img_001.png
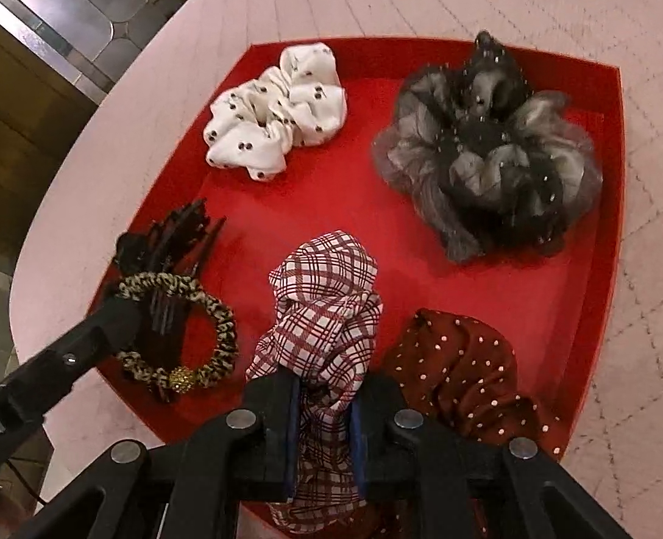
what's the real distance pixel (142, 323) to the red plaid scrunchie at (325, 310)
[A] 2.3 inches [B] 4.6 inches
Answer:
[B]
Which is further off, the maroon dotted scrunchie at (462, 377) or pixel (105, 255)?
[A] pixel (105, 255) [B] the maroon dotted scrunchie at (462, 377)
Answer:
[A]
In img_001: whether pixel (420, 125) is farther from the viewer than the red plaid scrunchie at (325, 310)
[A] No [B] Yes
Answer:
[B]
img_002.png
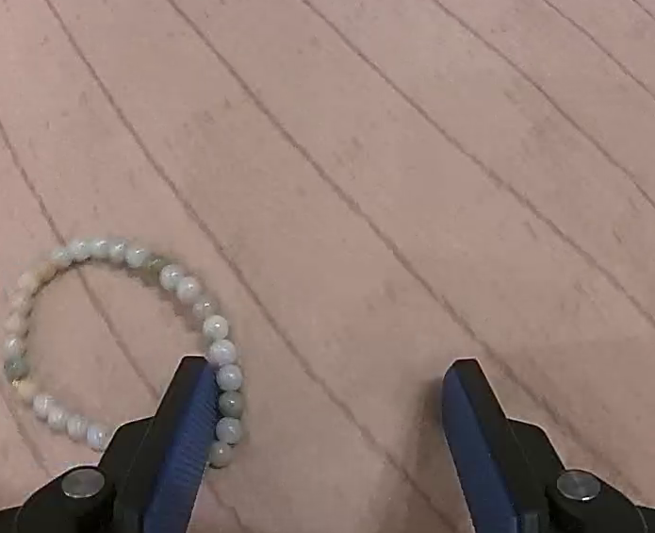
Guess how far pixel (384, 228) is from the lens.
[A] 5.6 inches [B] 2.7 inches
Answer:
[A]
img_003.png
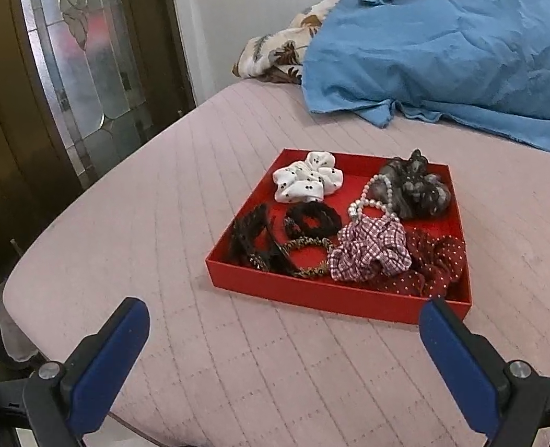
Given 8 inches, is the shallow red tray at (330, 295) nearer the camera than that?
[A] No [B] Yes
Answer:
[A]
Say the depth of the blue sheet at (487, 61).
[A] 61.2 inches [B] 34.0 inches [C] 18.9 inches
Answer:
[C]
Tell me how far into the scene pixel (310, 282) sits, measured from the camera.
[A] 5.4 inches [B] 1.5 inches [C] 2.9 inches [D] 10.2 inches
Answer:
[D]
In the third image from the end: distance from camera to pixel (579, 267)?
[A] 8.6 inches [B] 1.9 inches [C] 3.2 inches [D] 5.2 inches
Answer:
[D]
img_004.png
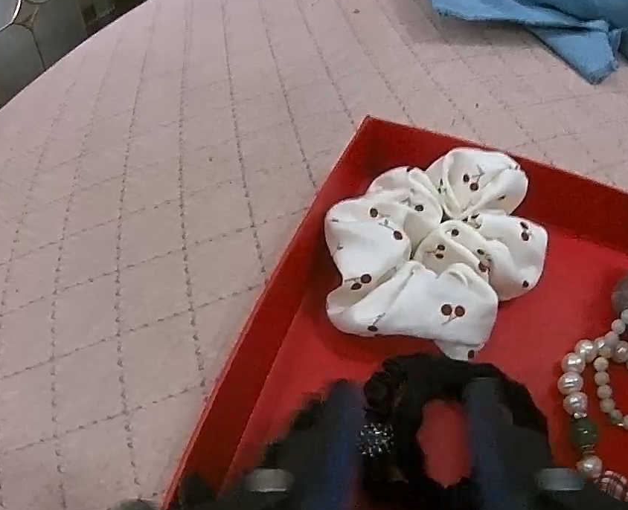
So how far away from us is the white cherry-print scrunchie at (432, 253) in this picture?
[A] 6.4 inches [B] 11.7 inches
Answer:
[A]
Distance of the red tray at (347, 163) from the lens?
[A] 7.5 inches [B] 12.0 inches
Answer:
[A]
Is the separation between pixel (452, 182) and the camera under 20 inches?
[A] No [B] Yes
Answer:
[B]
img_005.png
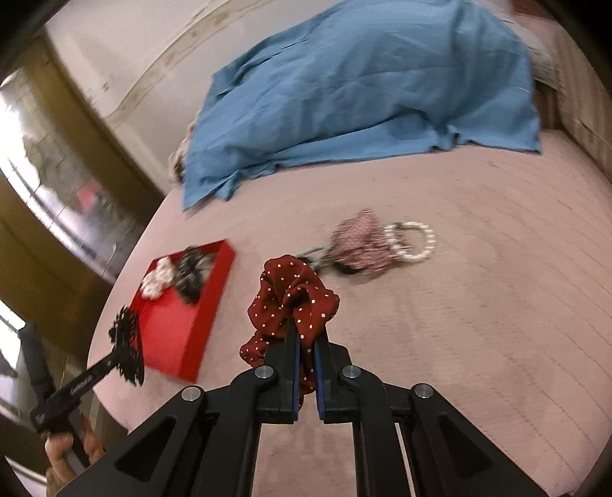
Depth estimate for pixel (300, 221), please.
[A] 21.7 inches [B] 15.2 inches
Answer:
[B]
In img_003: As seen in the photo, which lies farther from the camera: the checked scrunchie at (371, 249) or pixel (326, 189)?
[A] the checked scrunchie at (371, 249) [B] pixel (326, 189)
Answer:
[B]
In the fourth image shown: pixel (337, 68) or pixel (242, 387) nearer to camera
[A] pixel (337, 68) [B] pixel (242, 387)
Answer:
[B]
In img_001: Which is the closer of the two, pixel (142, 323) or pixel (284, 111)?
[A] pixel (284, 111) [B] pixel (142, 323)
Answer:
[B]
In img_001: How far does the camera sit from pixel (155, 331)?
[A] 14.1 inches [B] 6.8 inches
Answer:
[B]
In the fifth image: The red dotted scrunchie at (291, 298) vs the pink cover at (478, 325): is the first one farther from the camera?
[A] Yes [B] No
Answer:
[B]
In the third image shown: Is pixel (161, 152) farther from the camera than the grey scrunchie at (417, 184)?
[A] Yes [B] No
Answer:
[A]
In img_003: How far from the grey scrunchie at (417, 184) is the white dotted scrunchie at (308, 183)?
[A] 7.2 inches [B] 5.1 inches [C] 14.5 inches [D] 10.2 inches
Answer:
[B]
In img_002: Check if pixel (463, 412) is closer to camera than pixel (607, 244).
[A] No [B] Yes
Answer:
[B]
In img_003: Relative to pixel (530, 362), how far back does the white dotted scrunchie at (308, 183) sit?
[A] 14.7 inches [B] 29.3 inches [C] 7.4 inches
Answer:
[C]
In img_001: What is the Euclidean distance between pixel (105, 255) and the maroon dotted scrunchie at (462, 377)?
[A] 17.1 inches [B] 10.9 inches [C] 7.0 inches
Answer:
[B]
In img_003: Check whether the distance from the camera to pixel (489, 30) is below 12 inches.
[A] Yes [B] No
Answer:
[B]
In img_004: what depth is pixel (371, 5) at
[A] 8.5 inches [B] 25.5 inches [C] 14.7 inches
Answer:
[C]
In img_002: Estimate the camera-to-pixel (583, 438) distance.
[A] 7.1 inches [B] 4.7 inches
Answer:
[B]
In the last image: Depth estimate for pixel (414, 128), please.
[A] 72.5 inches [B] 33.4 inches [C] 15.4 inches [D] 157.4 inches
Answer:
[C]
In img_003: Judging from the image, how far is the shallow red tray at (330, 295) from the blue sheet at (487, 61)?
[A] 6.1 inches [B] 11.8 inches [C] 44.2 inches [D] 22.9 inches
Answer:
[D]
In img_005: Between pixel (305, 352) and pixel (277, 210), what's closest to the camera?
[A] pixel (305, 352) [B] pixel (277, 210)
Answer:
[A]
